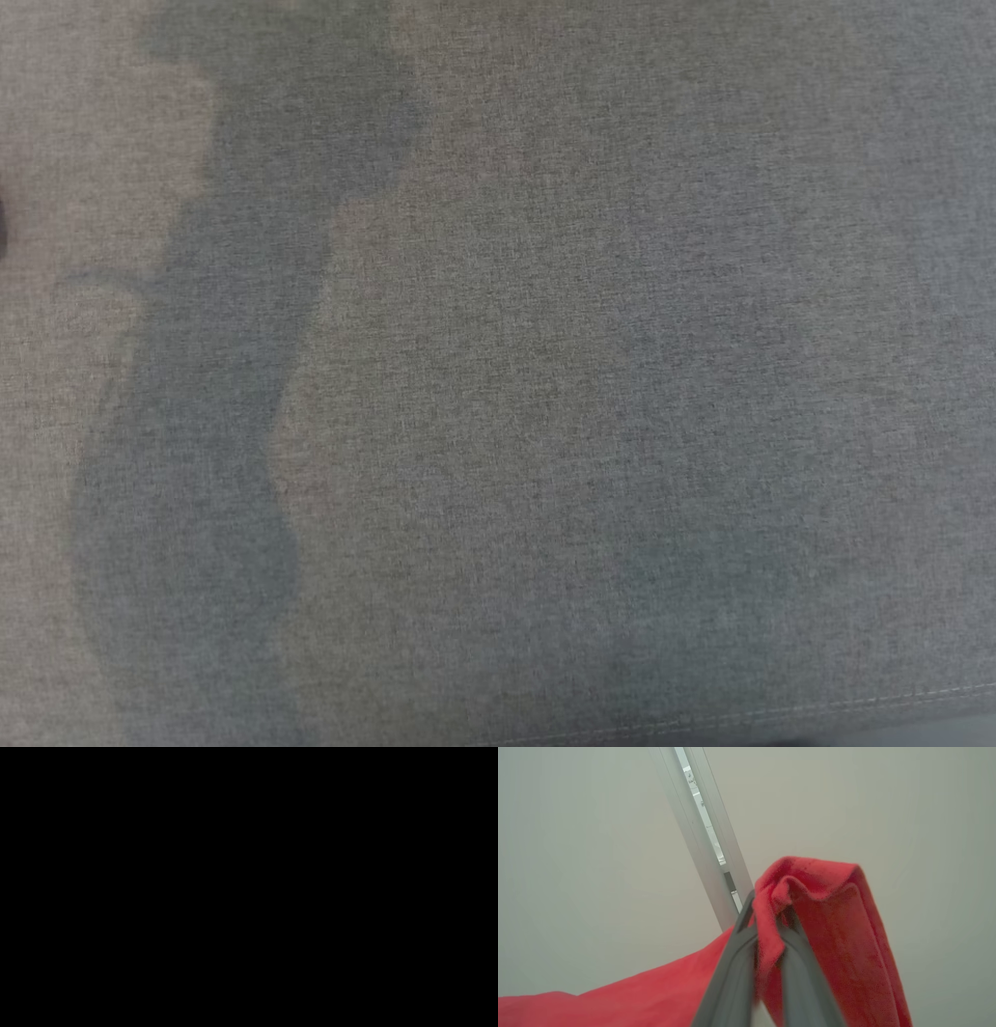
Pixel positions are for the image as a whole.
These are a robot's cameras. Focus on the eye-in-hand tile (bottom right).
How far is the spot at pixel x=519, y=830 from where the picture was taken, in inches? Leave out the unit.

21.2

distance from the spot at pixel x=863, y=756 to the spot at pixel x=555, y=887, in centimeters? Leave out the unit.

66.0

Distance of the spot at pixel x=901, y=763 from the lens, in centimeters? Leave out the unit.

37.5

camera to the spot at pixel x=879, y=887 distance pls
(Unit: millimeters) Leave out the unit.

390

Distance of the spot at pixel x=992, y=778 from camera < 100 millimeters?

no

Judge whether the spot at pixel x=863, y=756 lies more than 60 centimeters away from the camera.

no

